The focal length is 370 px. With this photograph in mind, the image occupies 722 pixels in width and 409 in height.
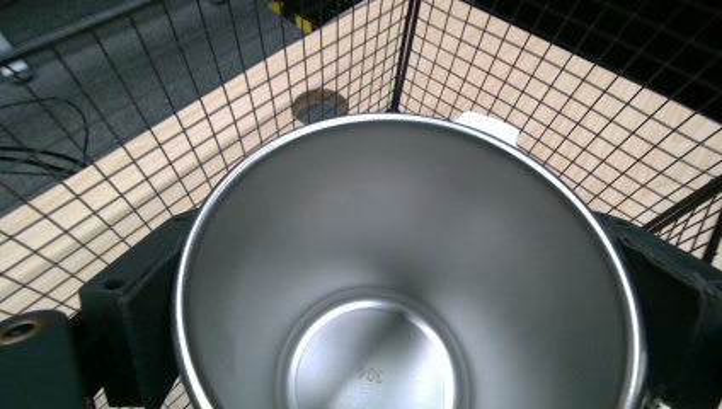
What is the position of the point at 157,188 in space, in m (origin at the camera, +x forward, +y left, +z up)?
(0.275, 0.152, 0.012)

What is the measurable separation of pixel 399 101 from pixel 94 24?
23.5 centimetres

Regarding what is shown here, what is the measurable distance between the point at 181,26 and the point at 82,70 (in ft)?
1.298

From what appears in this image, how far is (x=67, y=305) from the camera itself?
221 millimetres

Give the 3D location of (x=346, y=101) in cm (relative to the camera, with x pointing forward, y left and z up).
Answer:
(33.4, 1.3, 9.3)

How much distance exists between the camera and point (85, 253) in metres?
0.244

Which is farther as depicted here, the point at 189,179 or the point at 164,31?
the point at 164,31

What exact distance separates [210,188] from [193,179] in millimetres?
17

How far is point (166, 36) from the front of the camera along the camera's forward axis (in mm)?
1418

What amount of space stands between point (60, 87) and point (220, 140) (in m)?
1.337

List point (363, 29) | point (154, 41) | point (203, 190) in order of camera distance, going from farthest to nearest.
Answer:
1. point (154, 41)
2. point (363, 29)
3. point (203, 190)

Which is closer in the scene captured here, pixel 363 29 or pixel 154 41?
pixel 363 29

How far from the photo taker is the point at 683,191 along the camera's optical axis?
30.9cm

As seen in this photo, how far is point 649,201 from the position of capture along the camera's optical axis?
300mm

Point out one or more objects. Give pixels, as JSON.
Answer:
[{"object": "empty cup", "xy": [401, 273]}]

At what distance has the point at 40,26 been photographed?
1403 millimetres

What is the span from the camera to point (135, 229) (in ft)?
0.843

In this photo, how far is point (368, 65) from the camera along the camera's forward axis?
373 mm
